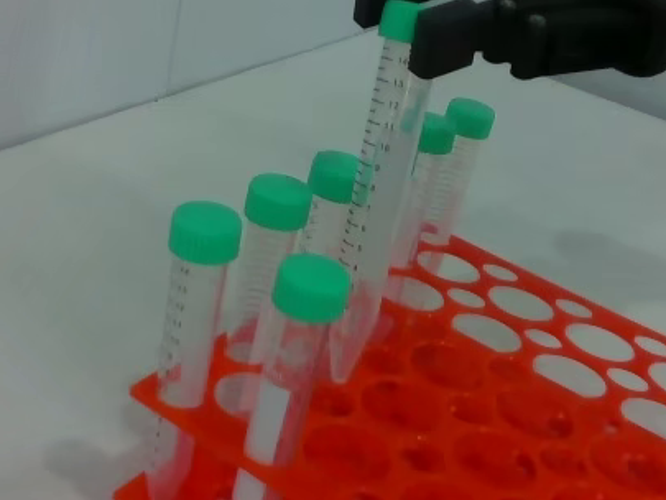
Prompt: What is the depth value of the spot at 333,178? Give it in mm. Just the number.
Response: 344

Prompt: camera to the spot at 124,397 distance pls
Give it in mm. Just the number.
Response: 395

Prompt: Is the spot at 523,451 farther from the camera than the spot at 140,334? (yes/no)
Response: no

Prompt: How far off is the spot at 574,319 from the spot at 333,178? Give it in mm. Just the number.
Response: 147

